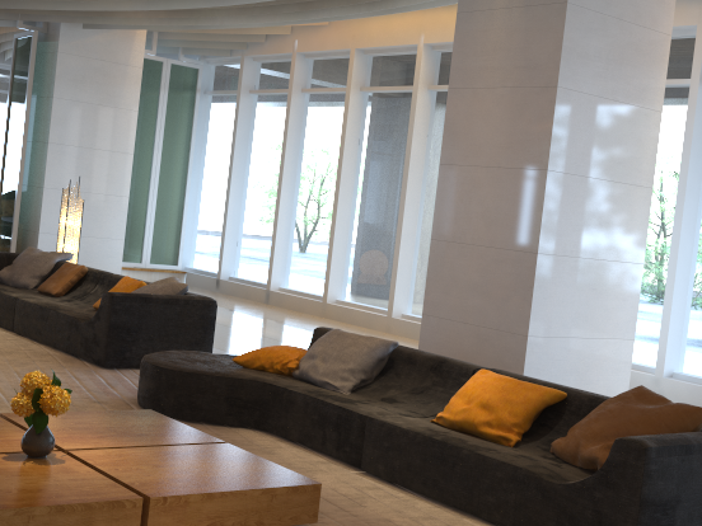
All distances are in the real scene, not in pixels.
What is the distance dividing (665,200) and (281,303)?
6.42 m

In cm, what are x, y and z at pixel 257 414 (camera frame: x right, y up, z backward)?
(-56, -92, -689)

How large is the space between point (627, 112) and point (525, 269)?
5.10 feet

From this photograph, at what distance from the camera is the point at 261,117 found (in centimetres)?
1672

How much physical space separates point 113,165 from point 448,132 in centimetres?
847

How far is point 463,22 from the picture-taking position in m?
9.16

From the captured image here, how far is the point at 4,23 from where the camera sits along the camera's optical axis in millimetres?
17003

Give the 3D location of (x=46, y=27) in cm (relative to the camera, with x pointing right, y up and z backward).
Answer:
(-423, 330, -1631)

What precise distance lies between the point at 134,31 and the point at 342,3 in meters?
5.37

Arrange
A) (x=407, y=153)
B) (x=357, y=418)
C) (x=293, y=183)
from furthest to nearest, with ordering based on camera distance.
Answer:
1. (x=293, y=183)
2. (x=407, y=153)
3. (x=357, y=418)

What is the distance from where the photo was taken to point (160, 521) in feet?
14.5

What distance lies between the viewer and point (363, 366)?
6.88 m

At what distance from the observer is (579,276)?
28.2 feet

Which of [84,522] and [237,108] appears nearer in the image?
[84,522]

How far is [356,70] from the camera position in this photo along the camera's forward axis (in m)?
14.6

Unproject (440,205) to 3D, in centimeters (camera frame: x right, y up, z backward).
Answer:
(74, 48, -924)

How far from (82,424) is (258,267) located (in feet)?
36.0

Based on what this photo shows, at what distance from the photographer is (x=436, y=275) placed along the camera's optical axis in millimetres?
9223

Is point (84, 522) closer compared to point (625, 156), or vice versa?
point (84, 522)

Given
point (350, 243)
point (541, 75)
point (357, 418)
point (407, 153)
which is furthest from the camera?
point (350, 243)

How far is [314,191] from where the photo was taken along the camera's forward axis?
15485 mm

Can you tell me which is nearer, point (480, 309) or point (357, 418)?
point (357, 418)

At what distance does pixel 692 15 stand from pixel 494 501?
6.61 meters
